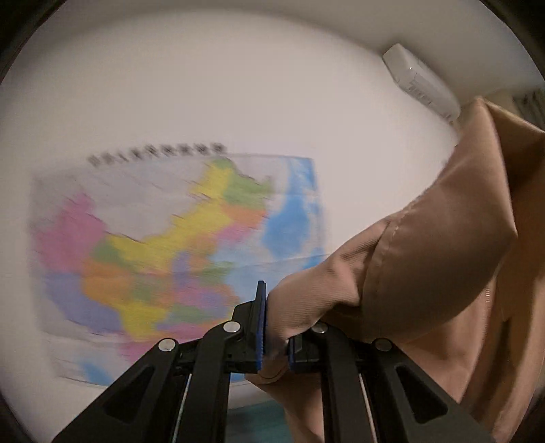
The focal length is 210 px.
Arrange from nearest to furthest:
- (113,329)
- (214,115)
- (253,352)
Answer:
(253,352) < (113,329) < (214,115)

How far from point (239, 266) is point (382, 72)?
4.132 feet

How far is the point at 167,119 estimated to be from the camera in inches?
18.28

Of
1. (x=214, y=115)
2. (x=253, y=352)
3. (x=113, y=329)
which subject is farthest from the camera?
(x=214, y=115)

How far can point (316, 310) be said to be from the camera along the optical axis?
7.7 centimetres

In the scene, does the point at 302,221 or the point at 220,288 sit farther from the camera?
the point at 302,221

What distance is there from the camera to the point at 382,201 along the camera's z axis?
675mm

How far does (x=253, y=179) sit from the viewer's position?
53.0cm

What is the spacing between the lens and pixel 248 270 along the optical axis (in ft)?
1.652

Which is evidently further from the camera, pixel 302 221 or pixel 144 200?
pixel 302 221

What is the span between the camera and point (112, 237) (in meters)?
0.395

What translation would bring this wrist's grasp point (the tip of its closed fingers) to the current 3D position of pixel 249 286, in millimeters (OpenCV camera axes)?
(-57, 97, 369)

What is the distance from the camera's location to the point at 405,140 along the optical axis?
2.542ft

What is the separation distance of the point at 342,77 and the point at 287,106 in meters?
0.387

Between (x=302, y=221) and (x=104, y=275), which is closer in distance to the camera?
(x=104, y=275)

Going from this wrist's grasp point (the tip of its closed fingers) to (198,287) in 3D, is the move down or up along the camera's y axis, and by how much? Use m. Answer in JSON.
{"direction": "down", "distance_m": 0.093}

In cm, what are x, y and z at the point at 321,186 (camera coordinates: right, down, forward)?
(14.1, -13.6, 59.5)

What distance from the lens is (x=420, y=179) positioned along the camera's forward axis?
78.2 centimetres

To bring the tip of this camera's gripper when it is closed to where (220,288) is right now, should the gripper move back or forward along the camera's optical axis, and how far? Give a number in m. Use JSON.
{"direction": "forward", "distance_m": 0.344}

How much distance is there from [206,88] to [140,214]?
420 millimetres

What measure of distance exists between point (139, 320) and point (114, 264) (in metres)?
0.147

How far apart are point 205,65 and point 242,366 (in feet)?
2.574

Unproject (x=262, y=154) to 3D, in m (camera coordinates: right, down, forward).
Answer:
(-0.028, -0.212, 0.544)

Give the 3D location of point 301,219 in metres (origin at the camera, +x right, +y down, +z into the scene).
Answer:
(0.079, -0.035, 0.564)

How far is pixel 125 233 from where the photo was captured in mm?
407

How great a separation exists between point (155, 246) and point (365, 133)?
0.790m

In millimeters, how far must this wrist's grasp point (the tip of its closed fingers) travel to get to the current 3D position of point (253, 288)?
389
